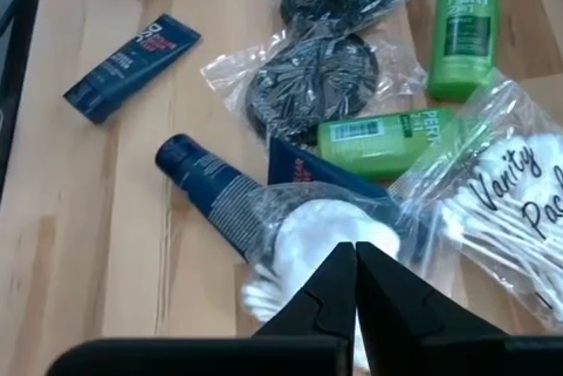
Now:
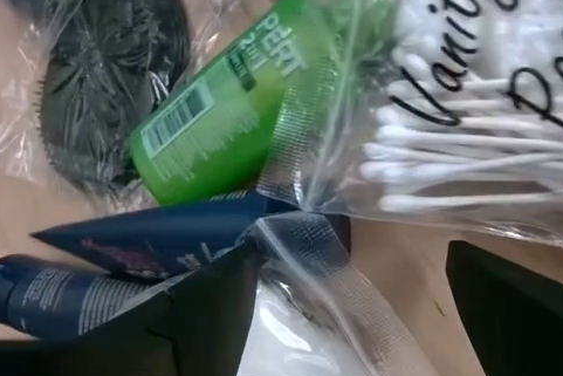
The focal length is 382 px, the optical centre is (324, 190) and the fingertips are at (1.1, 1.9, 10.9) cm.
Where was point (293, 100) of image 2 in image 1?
[426, 155]
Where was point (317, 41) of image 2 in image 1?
[452, 135]
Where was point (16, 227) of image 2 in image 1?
[185, 120]
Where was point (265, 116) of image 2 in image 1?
[408, 153]
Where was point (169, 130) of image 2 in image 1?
[350, 133]
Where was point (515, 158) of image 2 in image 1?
[512, 238]
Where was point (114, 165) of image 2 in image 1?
[292, 128]
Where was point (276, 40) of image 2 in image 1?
[431, 123]
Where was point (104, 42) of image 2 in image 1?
[326, 67]
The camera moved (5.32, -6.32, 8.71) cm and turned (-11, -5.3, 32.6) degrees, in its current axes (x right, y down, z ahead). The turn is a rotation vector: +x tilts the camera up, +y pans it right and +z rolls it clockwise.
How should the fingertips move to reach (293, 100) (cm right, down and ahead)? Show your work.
Match in image 1: (426, 155)
Lens distortion: small
Without the rotation = (426, 155) rotated by (11, 5.3, -32.6) degrees = (410, 16)
Disparity in x = 410 - 293 = 117 px
Pixels from centre = 410 - 324 = 86 px
Depth = (focal length · move right - pixels from centre · move ahead) / disparity = (382 · 5.32 - 86 · 8.71) / 117 = (2032.24 - 749.06) / 117 = 1283.18 / 117 = 11.0 cm
Right of the camera = (x - centre x) · depth / focal length = (293 - 324) · 11.0 / 382 = -0.9 cm
Down from the camera = (y - centre y) · depth / focal length = (100 - 190) · 11.0 / 382 = -2.6 cm
From the fingertips = (right, down, depth) - fingertips = (-0.9, -2.6, 11.0) - (1.1, 1.9, 10.9) = (-2.0, -4.5, 0.1) cm
Between the fingers? no
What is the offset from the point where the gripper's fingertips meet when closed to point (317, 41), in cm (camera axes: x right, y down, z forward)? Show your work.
Match in image 1: (452, 135)
Lens distortion: small
Without the rotation = (452, 135) rotated by (11, 5.3, -32.6) degrees = (424, -21)
Disparity in x = 424 - 317 = 107 px
Pixels from centre = 424 - 324 = 100 px
Depth = (focal length · move right - pixels from centre · move ahead) / disparity = (382 · 5.32 - 100 · 8.71) / 107 = (2032.24 - 871) / 107 = 1161.24 / 107 = 10.9 cm
Right of the camera = (x - centre x) · depth / focal length = (317 - 324) · 10.9 / 382 = -0.2 cm
Down from the camera = (y - centre y) · depth / focal length = (41 - 190) · 10.9 / 382 = -4.3 cm
From the fingertips = (right, down, depth) - fingertips = (-0.2, -4.3, 10.9) - (1.1, 1.9, 10.9) = (-1.3, -6.2, 0.0) cm
Between the fingers? no
